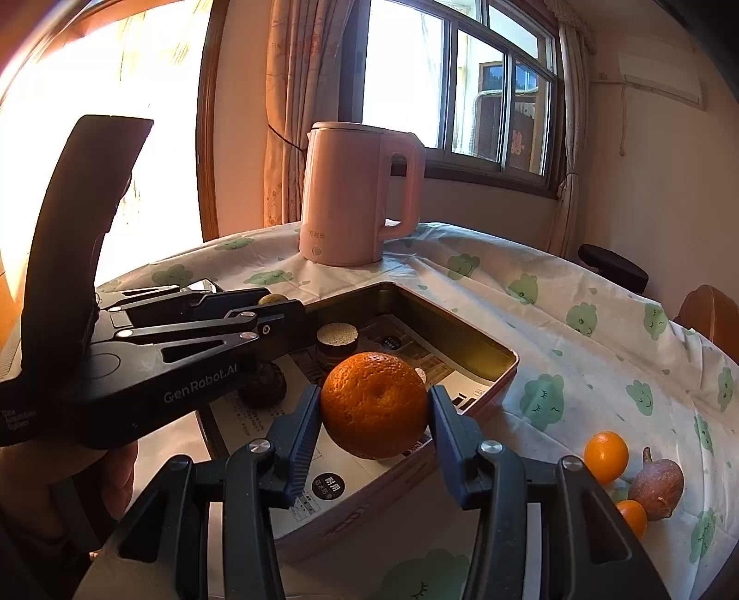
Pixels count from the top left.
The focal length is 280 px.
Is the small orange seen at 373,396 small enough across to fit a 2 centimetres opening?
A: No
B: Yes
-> A: No
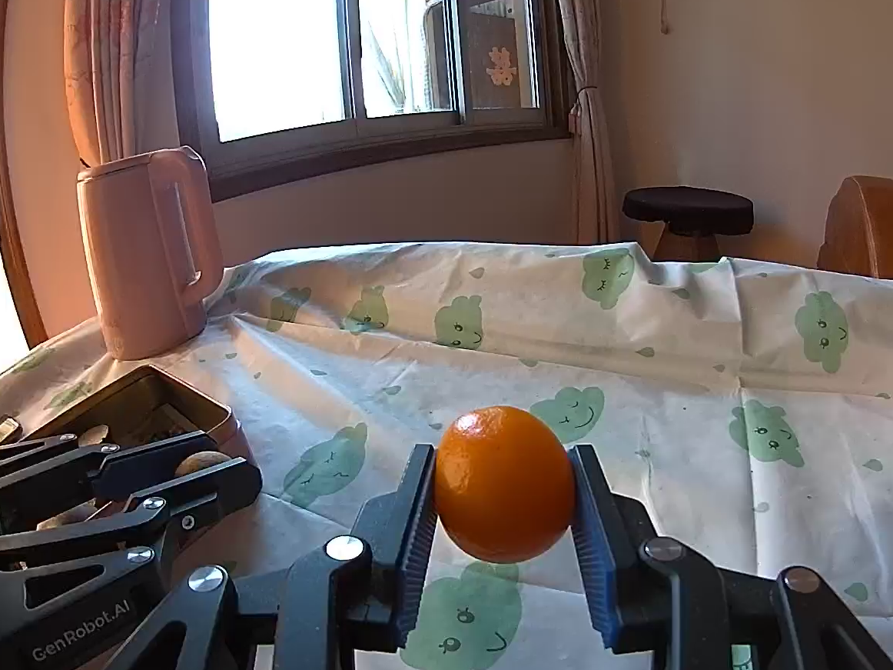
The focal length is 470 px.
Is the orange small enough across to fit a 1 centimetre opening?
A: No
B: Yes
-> A: No
